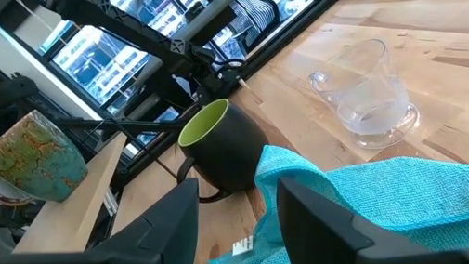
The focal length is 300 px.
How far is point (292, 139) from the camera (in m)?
0.42
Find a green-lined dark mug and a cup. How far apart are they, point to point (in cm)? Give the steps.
Green-lined dark mug: at (222, 138), depth ≈ 35.6 cm
Cup: at (32, 157), depth ≈ 38.7 cm
Difference in the image plane ≈ 24.6 cm
Depth difference = 38.7 − 35.6 = 3.1 cm
Distance = √(difference in the image plane² + depth difference²) = √(24.6² + 3.1²) = 24.8 cm
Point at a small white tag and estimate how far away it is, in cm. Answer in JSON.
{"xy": [242, 245], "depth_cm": 32.1}
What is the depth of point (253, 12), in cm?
306.7
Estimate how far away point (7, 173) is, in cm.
38.2
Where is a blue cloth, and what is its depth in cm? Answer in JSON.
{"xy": [431, 199], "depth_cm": 20.4}
